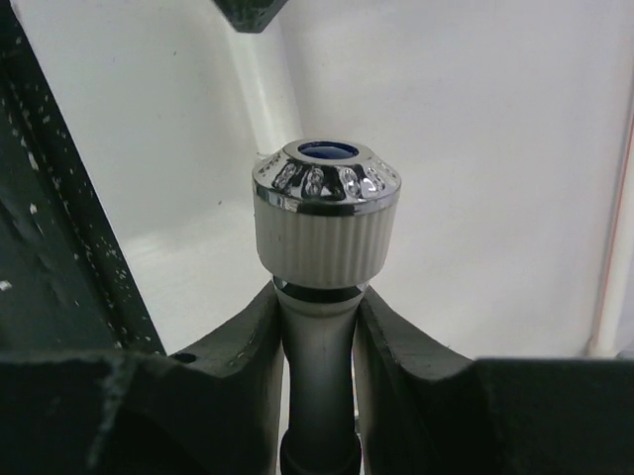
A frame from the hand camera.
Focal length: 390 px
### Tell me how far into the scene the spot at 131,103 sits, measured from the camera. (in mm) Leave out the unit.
178

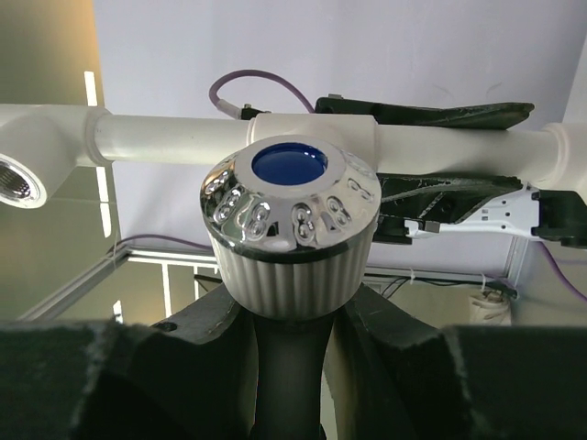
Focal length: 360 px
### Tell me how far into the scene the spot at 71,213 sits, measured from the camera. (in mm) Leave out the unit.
966

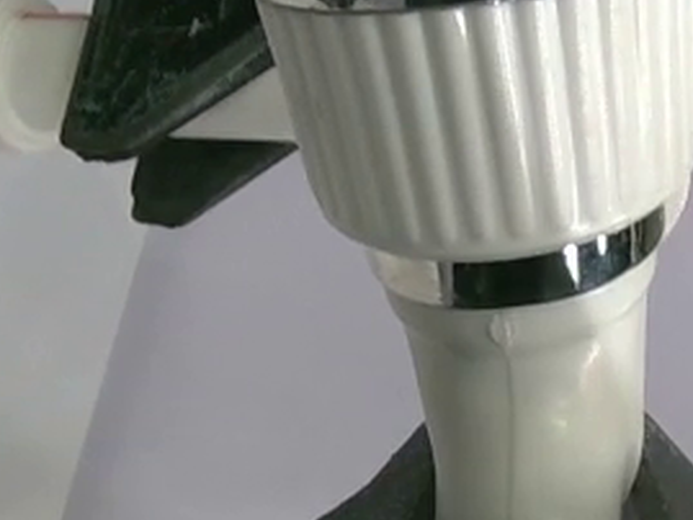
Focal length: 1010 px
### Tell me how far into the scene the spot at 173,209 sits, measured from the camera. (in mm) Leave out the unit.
227

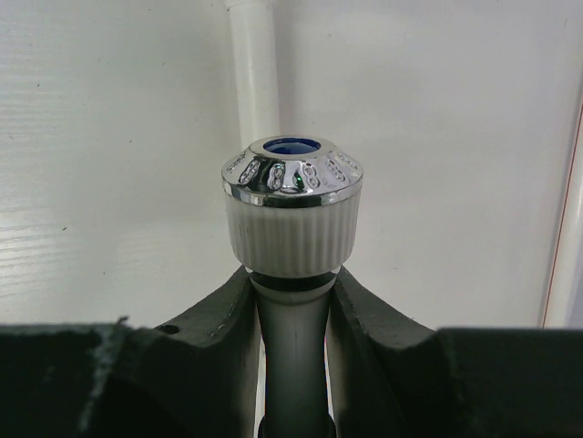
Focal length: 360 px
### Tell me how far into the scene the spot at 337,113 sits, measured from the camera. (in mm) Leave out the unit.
264

